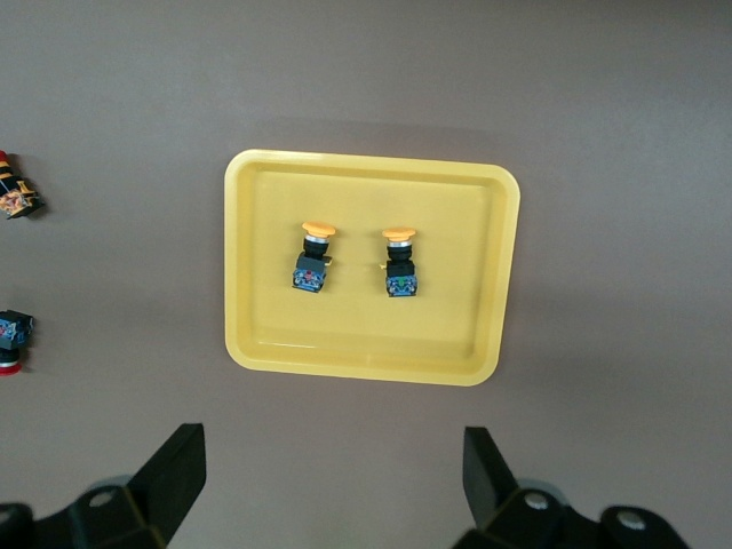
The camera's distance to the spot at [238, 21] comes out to 494 millimetres.
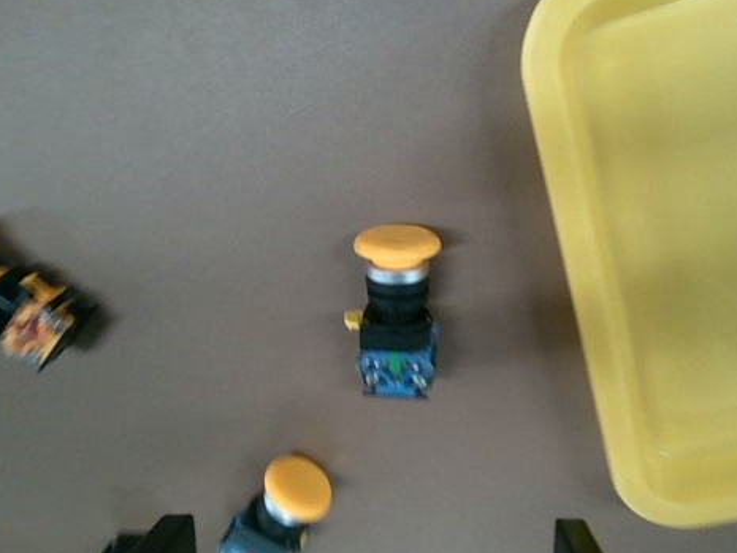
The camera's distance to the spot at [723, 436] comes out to 302 millimetres.
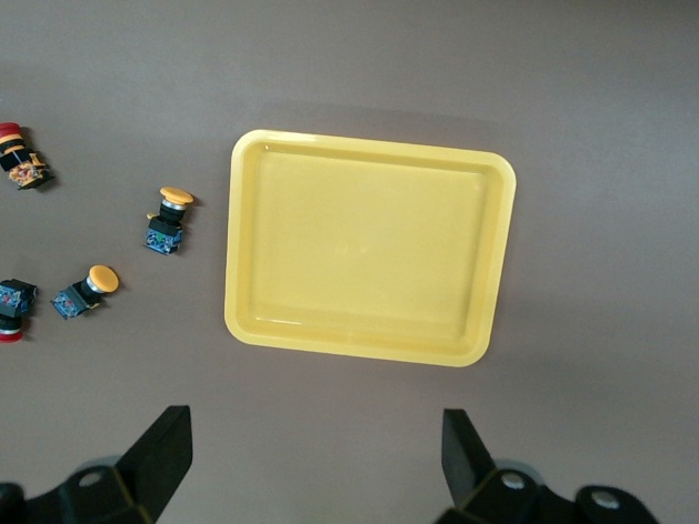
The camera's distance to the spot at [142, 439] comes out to 125 millimetres.
